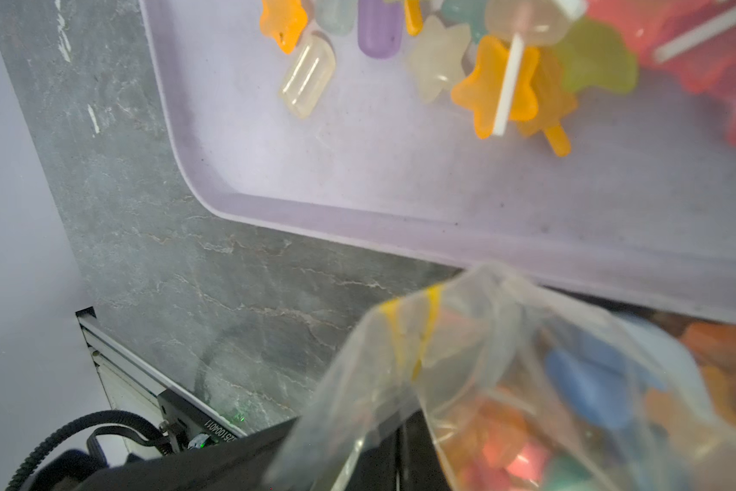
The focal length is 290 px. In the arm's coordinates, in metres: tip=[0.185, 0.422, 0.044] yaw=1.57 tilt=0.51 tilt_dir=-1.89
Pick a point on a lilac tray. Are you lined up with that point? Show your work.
Lilac tray: pixel (663, 220)
Going straight down, the gripper lands at: (430, 348)
Error right in the image ≈ 0.061 m
Error up in the image ≈ 0.059 m
Image right, in the arm's axes = (cos(yaw), sin(yaw)) = (cos(1.57), sin(1.57)) = (0.001, 1.000)
Image up, in the arm's axes = (-sin(yaw), cos(yaw)) = (-1.000, 0.001)
Move = error right × image right + error up × image up = 0.061 × (0.001, 1.000) + 0.059 × (-1.000, 0.001) = (-0.059, 0.061) m
Goal = tip + move = (0.185, 0.422) + (-0.059, 0.061) = (0.126, 0.483) m
Distance to move = √((-0.059)² + 0.061²) = 0.085 m
Lined up (within 0.02 m)? 0.085 ≥ 0.02, so no
